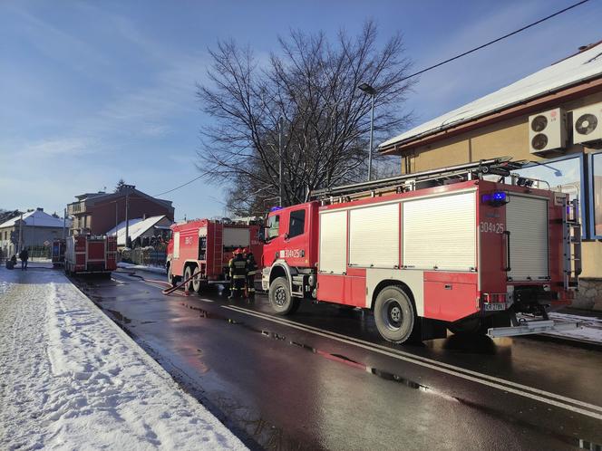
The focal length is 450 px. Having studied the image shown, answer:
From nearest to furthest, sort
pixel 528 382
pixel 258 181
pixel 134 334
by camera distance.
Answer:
pixel 528 382 < pixel 134 334 < pixel 258 181

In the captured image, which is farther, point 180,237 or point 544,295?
point 180,237

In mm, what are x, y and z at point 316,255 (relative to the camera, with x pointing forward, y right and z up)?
(10086, 358, -686)

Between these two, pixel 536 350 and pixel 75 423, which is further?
pixel 536 350

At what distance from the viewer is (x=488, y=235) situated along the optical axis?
253 inches

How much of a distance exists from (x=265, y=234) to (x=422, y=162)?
6752 mm

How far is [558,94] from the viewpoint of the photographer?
35.8 ft

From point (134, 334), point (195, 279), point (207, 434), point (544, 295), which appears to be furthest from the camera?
point (195, 279)

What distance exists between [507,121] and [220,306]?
31.6 feet

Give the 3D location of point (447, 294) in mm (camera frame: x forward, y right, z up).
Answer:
(6719, 2202, -1043)

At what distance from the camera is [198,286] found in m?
16.5

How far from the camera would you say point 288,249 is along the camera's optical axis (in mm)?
10922

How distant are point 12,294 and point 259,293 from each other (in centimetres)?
806

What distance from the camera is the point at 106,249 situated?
26719 millimetres

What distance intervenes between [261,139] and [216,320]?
1384cm

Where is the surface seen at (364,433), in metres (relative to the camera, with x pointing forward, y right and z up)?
(3.98, 0.56, -1.85)

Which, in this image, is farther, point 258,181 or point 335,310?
point 258,181

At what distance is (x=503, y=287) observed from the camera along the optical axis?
6469 millimetres

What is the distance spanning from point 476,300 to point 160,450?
4594 millimetres

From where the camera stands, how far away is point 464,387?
5.29 metres

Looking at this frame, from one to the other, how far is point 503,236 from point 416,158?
9782mm

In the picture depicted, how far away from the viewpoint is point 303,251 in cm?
1033

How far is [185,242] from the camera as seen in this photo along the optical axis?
18094mm
